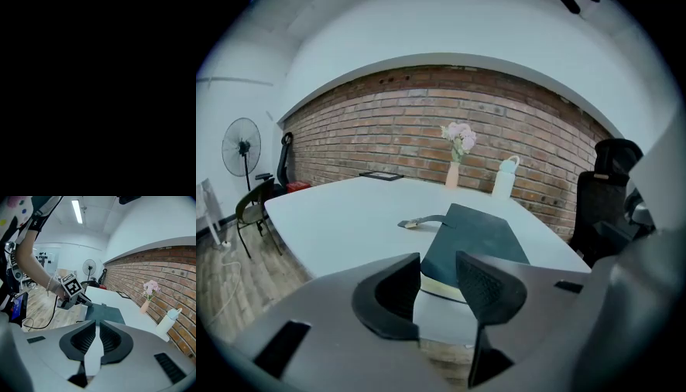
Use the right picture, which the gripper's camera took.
Q1. Camera-to-spot at pixel (330, 192) range? A rough figure will do. Say it as you would aloud.
A1. Two hundred eighty-five millimetres.

Q2. Camera-to-spot at pixel (469, 246) range? A rough figure will do. Say it as you would aloud.
A2. One hundred forty-three millimetres.

Q3. Camera-to-notebook near (475, 241) range? A rough figure will do. Say it as you would aloud.
A3. One hundred fifty-two millimetres.

